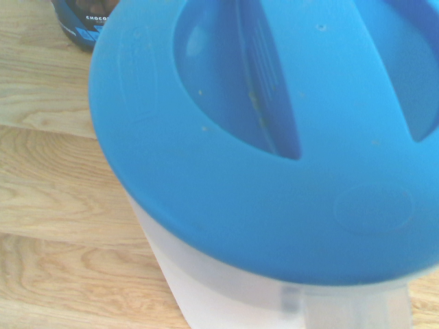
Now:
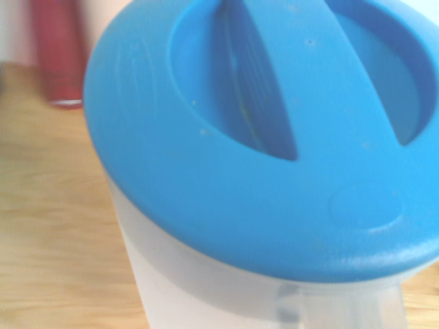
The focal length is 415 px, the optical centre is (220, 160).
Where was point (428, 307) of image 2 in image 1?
out of view
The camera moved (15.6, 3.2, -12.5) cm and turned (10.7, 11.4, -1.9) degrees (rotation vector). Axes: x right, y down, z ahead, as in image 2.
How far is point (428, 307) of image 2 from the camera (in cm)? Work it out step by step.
Match in image 1: out of view, so can't triangulate
Depth ≈ 49.9 cm
